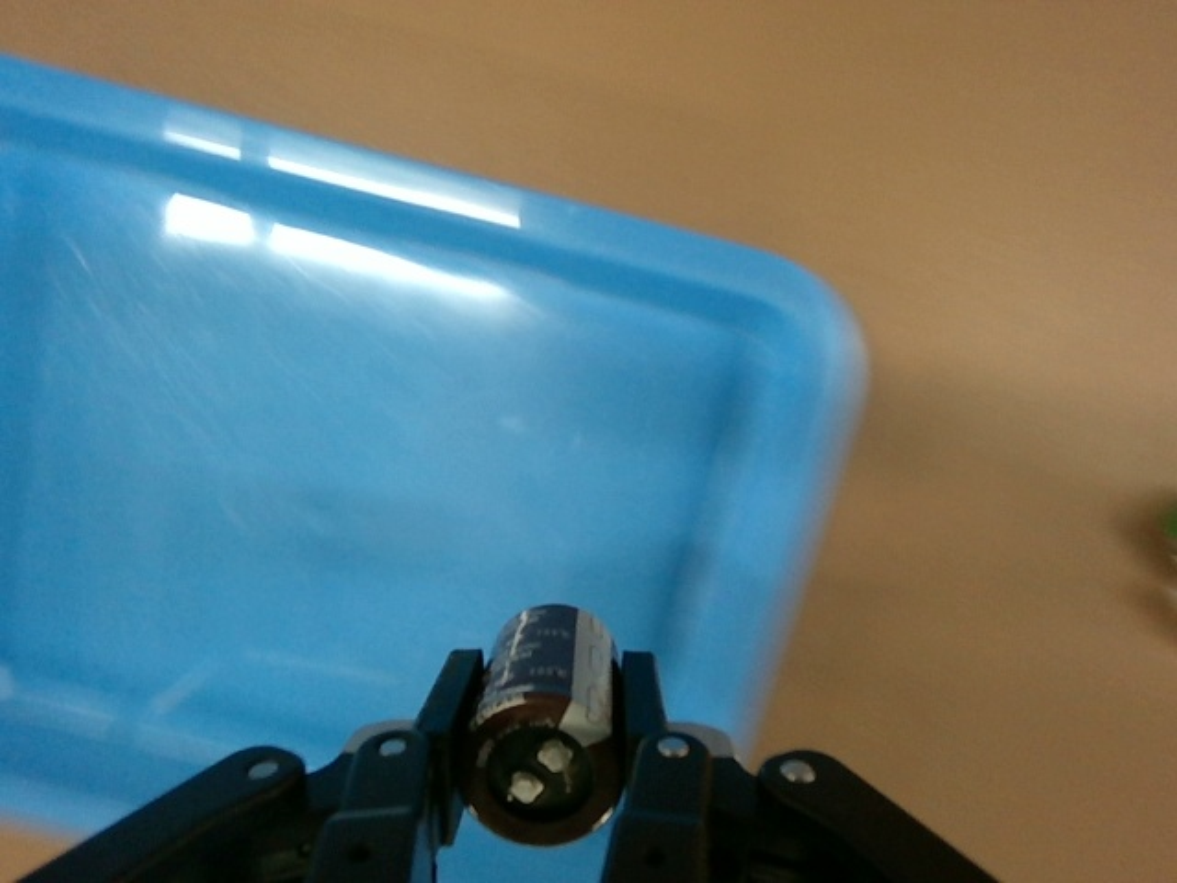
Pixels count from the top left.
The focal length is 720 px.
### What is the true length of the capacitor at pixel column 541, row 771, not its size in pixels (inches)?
about 2 inches

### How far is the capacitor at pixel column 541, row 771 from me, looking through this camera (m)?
about 0.13 metres

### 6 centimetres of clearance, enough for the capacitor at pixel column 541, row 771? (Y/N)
Y

